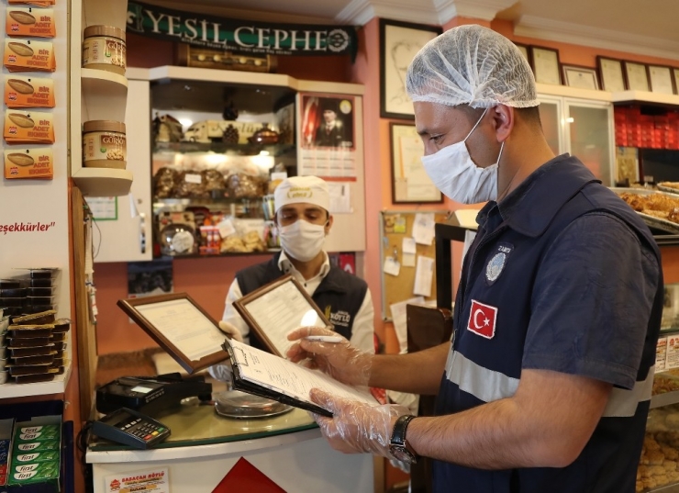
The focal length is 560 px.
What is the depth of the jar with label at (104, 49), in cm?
163.5
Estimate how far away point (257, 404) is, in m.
1.718
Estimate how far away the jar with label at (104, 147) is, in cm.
163.8
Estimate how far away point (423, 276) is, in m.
3.881
